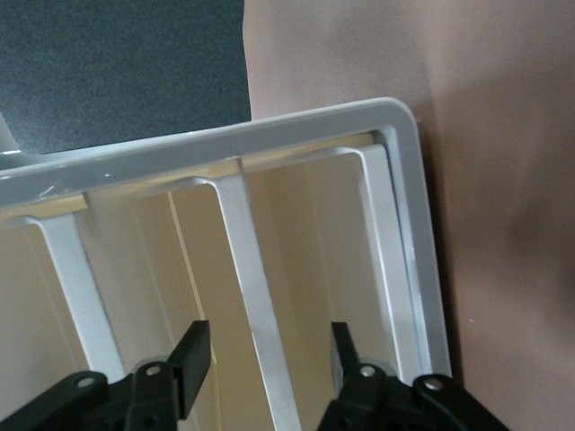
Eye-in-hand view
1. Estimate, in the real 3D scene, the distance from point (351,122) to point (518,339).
Approx. 4.3 inches
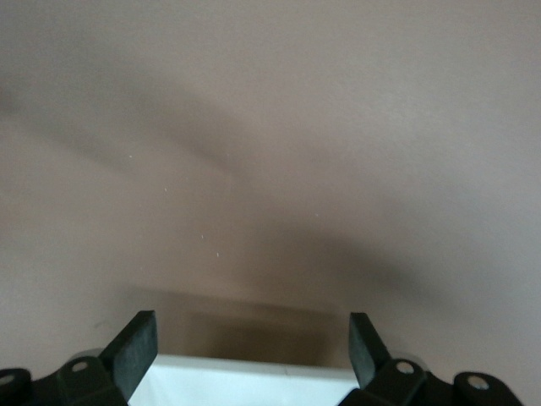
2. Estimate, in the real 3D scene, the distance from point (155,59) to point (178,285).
Approx. 8.8 inches
